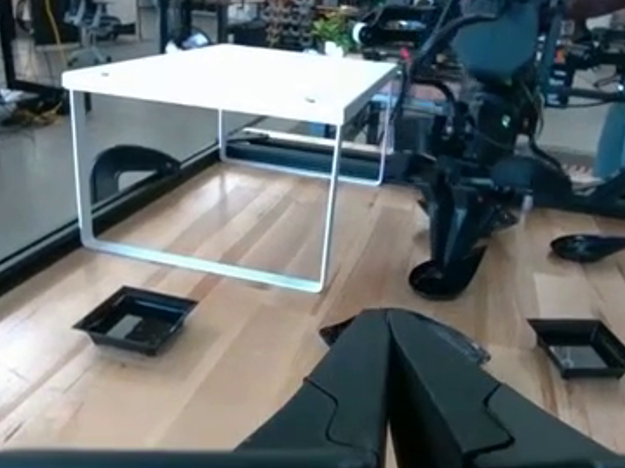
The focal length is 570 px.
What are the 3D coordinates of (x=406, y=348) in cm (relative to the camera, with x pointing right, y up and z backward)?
(1.4, -1.8, -8.5)

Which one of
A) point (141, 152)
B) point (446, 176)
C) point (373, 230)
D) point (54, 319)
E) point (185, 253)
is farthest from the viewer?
point (141, 152)

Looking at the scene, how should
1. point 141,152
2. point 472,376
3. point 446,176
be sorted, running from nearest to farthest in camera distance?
1. point 472,376
2. point 446,176
3. point 141,152

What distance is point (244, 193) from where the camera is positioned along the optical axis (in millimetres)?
685

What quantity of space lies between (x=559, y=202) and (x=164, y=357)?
520 millimetres

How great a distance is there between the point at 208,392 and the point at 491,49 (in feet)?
1.04

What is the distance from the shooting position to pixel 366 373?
76 millimetres

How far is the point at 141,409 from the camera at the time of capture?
335 mm

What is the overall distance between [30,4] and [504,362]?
4560mm

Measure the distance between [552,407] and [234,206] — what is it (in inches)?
15.99

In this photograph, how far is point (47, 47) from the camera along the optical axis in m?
4.36

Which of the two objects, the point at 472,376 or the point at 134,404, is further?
the point at 134,404

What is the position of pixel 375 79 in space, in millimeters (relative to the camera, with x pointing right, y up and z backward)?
(63, 155, -565)

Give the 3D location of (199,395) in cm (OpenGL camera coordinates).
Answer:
(-6.9, -10.0, -34.9)

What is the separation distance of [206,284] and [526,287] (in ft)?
0.94

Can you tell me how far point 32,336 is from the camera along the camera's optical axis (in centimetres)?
39.4

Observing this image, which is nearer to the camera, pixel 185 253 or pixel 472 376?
pixel 472 376

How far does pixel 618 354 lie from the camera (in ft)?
1.29

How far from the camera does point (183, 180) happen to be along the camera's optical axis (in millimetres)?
706

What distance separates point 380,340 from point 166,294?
0.36 metres

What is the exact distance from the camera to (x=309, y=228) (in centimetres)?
60.2

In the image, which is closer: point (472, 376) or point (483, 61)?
point (472, 376)

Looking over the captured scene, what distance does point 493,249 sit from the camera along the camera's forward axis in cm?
57.9
